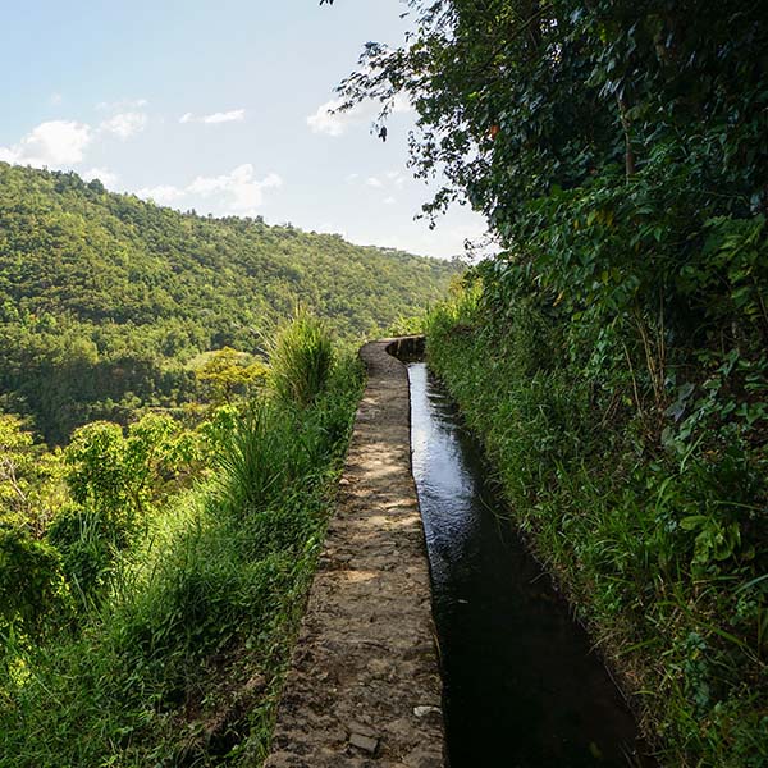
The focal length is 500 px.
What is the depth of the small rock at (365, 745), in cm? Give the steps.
Edges: (349, 739), (377, 748)
True size ~ 9.3 cm
Size in the image = sqrt((377 - 349)**2 + (748 - 739)**2) = 29 px
Depth = focal length * true size / size in the image = 500 * 9.3 / 29 = 160.3 cm
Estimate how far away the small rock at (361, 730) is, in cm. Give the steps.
Edges: (348, 727), (377, 733)
True size ~ 9.7 cm
Size in the image = sqrt((377 - 348)**2 + (733 - 727)**2) = 30 px
Depth = focal length * true size / size in the image = 500 * 9.7 / 30 = 161.7 cm
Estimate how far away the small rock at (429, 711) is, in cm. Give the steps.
Edges: (413, 713), (441, 709)
True size ~ 9.5 cm
Size in the image = sqrt((441 - 413)**2 + (713 - 709)**2) = 28 px
Depth = focal length * true size / size in the image = 500 * 9.5 / 28 = 169.6 cm
